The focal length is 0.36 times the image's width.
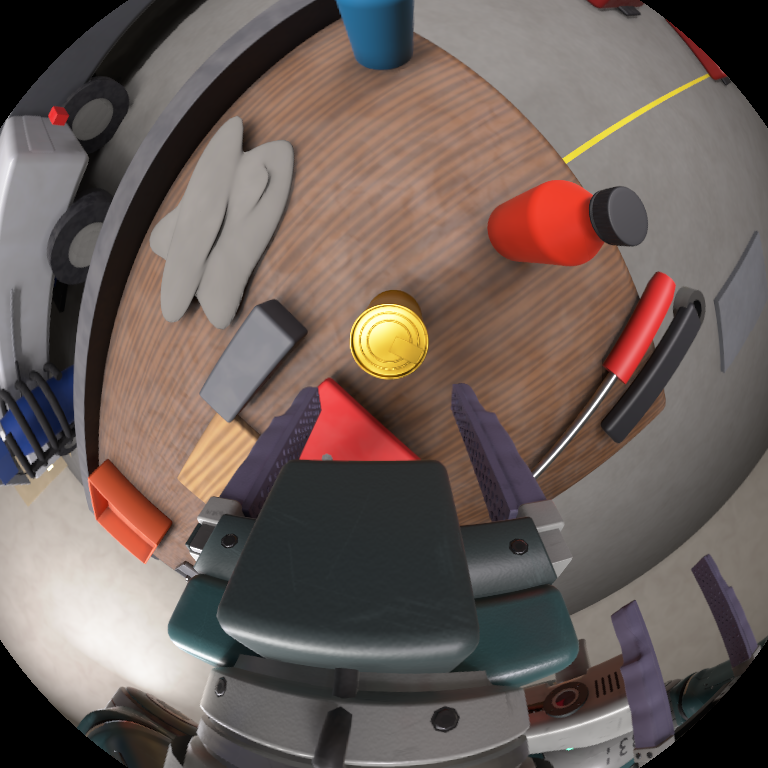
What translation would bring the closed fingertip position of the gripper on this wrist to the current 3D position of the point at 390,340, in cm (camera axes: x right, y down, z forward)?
(0.4, -4.2, 4.6)

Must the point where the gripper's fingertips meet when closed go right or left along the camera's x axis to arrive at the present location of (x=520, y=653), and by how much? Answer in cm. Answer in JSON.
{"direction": "right", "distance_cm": 2.2}

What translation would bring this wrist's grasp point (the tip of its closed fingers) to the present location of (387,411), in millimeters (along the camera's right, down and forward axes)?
(4, 27, 186)

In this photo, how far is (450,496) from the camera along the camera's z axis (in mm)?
41

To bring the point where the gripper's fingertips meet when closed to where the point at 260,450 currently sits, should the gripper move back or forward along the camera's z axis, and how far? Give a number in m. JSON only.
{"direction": "back", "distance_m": 0.064}

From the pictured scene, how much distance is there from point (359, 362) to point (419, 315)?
6.2cm

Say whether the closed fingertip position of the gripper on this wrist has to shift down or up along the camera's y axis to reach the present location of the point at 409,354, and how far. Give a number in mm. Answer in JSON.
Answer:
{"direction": "up", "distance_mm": 31}

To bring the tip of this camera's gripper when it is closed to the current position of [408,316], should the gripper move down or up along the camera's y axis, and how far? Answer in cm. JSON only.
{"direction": "up", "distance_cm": 5.9}

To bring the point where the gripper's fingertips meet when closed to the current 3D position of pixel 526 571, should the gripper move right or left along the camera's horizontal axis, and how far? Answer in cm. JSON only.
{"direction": "right", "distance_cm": 2.9}

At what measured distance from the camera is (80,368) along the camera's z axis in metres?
0.30

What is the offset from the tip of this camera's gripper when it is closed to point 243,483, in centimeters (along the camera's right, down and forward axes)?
(-5.0, 2.7, -8.3)

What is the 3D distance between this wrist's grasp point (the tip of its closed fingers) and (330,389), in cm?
14.1

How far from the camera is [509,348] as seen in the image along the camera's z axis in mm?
306

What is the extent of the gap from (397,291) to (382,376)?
4.26 inches

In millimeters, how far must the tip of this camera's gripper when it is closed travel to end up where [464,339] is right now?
176

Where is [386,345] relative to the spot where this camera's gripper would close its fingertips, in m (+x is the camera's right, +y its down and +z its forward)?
(0.001, -0.039, 0.048)

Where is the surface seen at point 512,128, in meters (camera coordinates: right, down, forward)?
(0.143, -0.284, 0.192)

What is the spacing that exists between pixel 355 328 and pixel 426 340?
0.183 feet

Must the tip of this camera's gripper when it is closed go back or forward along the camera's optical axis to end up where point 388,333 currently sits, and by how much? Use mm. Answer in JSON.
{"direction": "forward", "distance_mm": 44}

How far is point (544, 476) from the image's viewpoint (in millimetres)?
389
